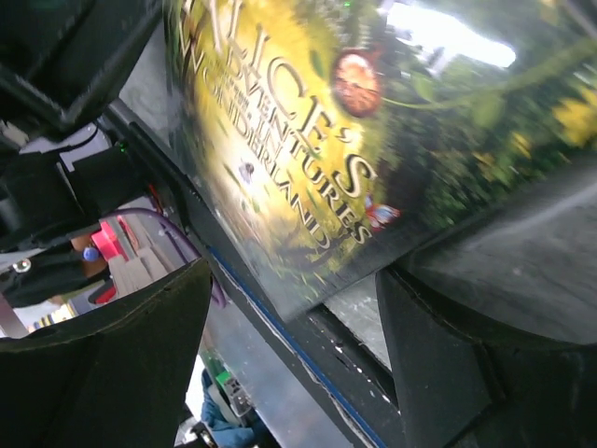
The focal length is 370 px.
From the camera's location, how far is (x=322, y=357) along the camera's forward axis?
260 mm

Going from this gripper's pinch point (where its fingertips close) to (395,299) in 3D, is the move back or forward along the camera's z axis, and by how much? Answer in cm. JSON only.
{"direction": "back", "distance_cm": 3.2}

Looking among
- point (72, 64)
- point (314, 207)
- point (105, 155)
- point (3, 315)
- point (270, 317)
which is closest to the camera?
point (314, 207)

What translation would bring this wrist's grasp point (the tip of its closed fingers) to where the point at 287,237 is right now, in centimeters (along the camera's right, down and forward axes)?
(-0.3, -1.1, 2.7)

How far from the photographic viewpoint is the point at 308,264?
0.174 meters

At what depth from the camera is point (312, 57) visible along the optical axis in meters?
0.106

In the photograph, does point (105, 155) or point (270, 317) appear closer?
point (270, 317)

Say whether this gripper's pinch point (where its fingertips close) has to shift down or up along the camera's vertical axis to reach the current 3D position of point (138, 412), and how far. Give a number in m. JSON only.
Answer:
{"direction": "down", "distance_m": 0.026}

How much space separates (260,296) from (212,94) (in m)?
0.178

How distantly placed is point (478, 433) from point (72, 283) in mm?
1383

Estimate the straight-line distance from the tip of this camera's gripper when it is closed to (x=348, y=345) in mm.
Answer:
92

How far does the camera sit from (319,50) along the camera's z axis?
4.05 inches

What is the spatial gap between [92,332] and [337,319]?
6.11 inches

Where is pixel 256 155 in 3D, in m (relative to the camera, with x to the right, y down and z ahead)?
(-0.022, -0.029, 0.161)

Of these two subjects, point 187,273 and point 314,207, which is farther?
point 314,207

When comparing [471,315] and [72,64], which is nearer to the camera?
[471,315]

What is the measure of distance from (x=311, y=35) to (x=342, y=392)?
23.6cm

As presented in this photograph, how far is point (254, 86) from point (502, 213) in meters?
0.094

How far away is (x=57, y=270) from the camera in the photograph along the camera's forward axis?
114.4 centimetres

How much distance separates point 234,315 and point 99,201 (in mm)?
187

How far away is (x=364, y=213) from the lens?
0.125 metres

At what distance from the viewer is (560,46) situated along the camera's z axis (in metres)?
0.064

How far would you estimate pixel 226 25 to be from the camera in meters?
0.130

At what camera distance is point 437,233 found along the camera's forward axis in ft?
0.341

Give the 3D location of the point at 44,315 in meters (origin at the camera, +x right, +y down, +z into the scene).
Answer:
(-1.791, 0.642, 2.481)

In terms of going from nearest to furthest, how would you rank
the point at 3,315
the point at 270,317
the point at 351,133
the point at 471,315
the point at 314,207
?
the point at 471,315, the point at 351,133, the point at 314,207, the point at 270,317, the point at 3,315

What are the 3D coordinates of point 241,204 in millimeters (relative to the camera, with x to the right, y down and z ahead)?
(-36, -9, 202)
